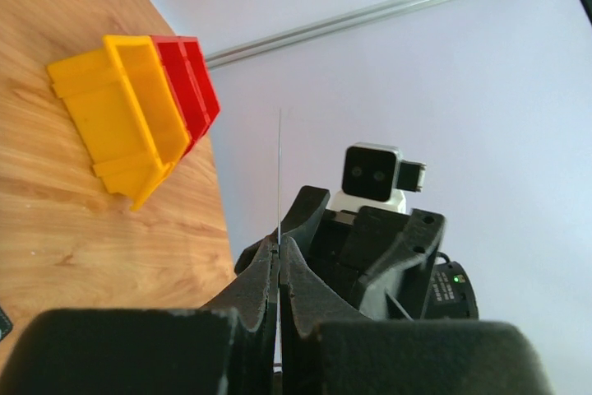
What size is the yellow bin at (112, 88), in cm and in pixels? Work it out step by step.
Real size: about 14.3 cm
Edge pixels: (95, 50), (160, 181)
Apparent size = sqrt((160 - 95)^2 + (181 - 50)^2) = 146 px
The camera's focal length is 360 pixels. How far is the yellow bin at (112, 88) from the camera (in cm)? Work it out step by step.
Distance from the camera = focal length * real size / apparent size = 360 * 14.3 / 146 = 35.3 cm
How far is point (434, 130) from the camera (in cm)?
83.8
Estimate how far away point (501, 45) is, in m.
0.84
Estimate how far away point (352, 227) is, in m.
0.26
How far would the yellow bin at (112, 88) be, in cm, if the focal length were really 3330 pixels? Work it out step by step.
Distance from the camera = focal length * real size / apparent size = 3330 * 14.3 / 146 = 326.2 cm
